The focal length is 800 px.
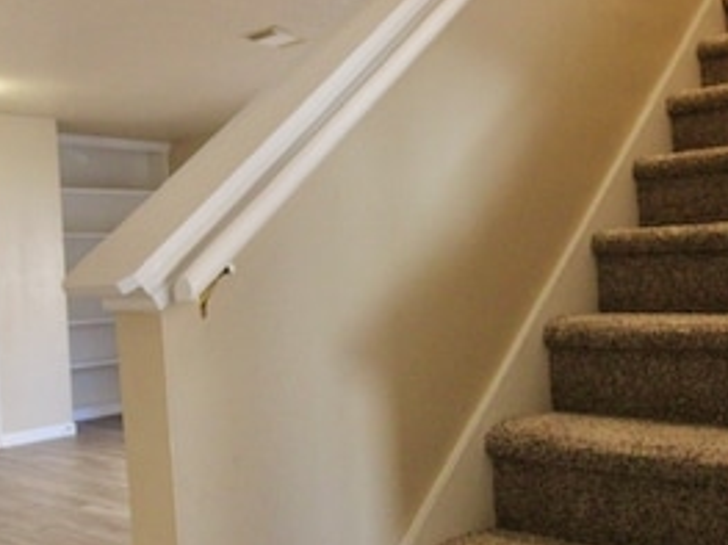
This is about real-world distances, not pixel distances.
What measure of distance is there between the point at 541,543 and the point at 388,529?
0.95 feet

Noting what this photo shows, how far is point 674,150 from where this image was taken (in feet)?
7.35

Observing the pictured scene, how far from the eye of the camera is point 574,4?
1957 millimetres

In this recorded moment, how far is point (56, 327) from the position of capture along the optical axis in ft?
18.9

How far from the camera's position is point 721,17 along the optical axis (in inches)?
101

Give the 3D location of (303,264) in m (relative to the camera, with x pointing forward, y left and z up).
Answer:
(1.22, 0.10, 0.01)

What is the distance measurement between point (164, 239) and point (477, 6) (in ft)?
3.06

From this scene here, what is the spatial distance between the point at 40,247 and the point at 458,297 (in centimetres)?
484

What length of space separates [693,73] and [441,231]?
4.17ft

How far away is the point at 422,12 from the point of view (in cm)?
143

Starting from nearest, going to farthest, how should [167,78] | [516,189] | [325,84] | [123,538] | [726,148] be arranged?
[325,84]
[516,189]
[726,148]
[123,538]
[167,78]

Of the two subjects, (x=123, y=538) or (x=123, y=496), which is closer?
(x=123, y=538)

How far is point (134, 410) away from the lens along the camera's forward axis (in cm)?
104

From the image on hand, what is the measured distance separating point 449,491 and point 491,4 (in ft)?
3.16

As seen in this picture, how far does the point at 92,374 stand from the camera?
21.5 feet

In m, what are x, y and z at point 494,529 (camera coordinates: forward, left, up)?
(1.51, -0.24, -0.48)

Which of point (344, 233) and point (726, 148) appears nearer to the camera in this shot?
point (344, 233)

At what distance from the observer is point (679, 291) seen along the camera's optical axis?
1.81 metres

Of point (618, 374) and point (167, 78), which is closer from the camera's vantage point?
point (618, 374)

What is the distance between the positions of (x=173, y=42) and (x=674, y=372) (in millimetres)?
3312

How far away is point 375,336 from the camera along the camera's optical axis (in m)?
1.34

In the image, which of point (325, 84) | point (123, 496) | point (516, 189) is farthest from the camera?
point (123, 496)

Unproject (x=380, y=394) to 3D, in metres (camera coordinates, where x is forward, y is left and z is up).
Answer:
(1.34, -0.02, -0.21)
